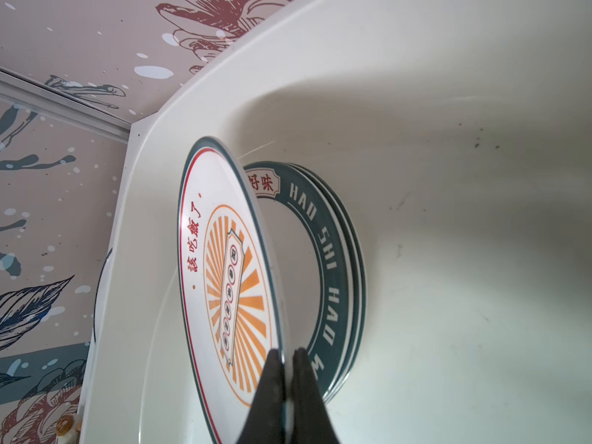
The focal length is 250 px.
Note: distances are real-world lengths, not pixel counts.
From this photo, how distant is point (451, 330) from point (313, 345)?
7.6cm

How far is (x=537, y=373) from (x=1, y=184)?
28.56 inches

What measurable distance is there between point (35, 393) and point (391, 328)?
28.74 inches

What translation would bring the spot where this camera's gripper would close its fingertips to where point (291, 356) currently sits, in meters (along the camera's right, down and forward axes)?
(0.003, -0.007, -0.011)

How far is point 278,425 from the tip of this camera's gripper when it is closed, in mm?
32

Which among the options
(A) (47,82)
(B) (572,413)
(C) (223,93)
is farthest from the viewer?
(A) (47,82)

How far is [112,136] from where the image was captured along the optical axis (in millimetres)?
549

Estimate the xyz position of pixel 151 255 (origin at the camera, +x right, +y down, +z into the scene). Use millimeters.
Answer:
(-139, 30, 235)

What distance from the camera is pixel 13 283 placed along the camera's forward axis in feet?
1.490

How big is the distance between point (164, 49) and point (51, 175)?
0.390 meters

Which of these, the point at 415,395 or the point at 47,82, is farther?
the point at 47,82

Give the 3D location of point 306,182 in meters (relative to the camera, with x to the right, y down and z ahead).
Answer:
(0.006, -0.025, 0.166)

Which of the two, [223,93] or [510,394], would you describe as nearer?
[510,394]

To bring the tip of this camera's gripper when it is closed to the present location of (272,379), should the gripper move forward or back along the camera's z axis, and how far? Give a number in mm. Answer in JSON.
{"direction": "back", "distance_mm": 18}

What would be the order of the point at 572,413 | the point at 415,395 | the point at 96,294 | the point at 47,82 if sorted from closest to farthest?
1. the point at 572,413
2. the point at 415,395
3. the point at 47,82
4. the point at 96,294

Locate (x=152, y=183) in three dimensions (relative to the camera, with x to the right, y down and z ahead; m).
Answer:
(-0.135, -0.034, 0.228)

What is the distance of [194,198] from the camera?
18.1 cm

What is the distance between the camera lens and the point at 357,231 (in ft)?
0.554

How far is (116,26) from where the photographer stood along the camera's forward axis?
0.276 metres

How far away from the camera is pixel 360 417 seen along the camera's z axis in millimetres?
154

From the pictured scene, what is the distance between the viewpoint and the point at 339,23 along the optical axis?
0.107m

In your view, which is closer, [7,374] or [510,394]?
[510,394]

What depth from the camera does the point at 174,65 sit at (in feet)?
1.074

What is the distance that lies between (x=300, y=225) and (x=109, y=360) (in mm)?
201

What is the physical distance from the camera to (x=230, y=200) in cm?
14.0

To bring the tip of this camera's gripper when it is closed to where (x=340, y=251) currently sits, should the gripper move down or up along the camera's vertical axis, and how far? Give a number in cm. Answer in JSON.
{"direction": "up", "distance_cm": 3.4}

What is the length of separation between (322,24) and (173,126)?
0.144m
